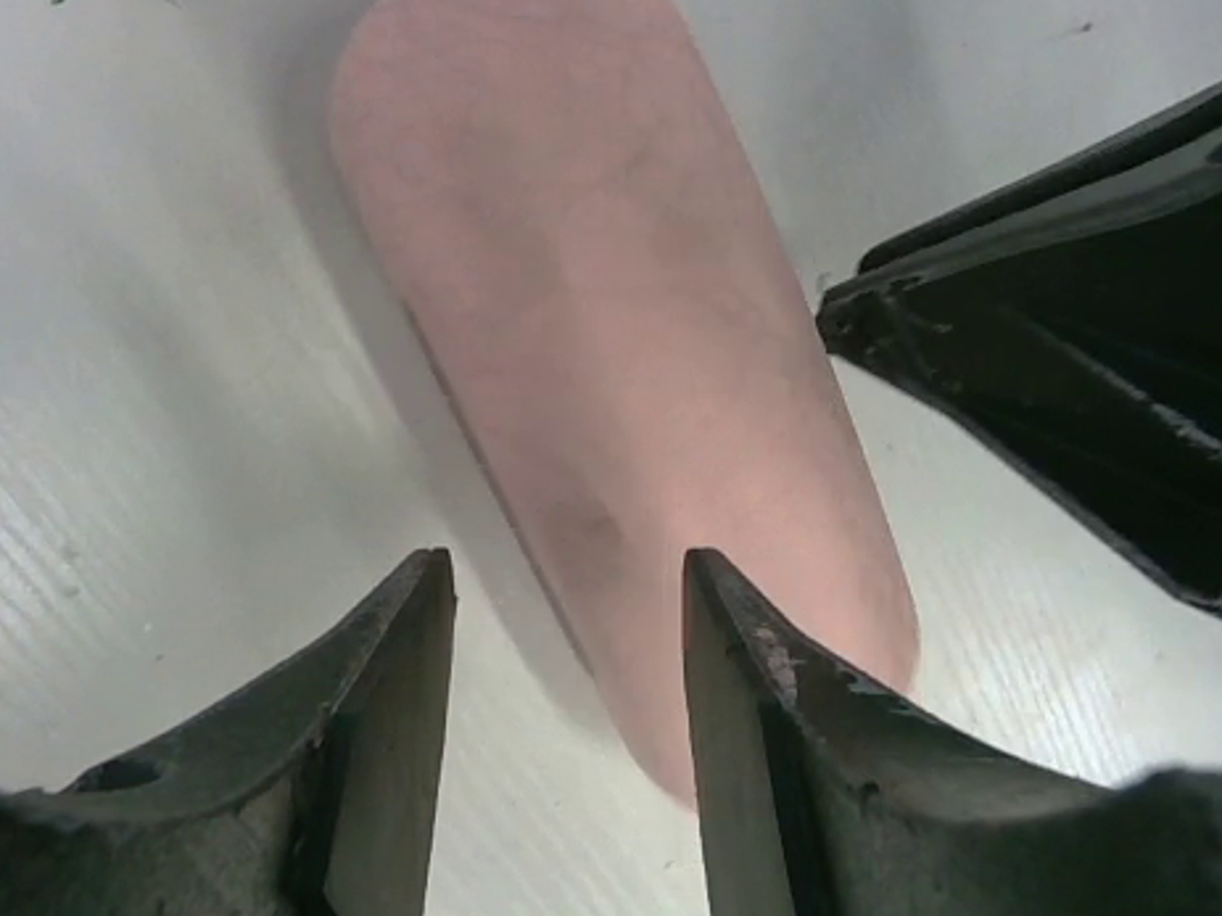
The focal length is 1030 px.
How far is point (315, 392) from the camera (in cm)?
17.9
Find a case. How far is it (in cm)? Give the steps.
Location: (616, 333)
Edge pixels: (465, 430), (794, 275)
Span in pixels = sqrt((794 - 465)^2 + (430 - 275)^2) = 364 px
Real span: about 6.9 cm
Depth = focal length * real span / span in pixels = 1030 * 6.9 / 364 = 19.5 cm
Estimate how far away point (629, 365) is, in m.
0.182
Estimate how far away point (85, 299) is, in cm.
16.3
